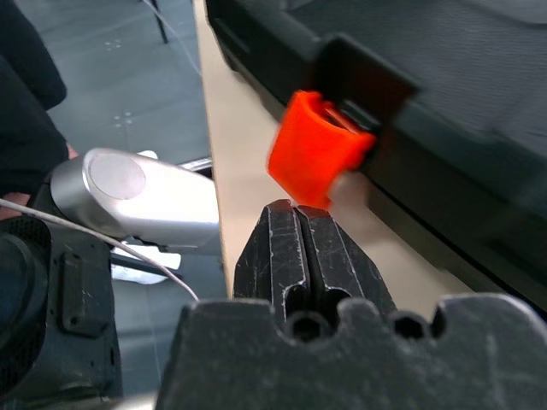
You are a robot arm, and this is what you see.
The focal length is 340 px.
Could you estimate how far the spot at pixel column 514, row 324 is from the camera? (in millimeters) 51
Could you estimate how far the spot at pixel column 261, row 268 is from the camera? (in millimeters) 67
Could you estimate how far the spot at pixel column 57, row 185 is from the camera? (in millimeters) 311
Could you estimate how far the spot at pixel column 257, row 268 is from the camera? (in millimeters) 68
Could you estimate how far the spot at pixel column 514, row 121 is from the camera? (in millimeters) 99
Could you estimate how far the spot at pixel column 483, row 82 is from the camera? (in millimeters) 108
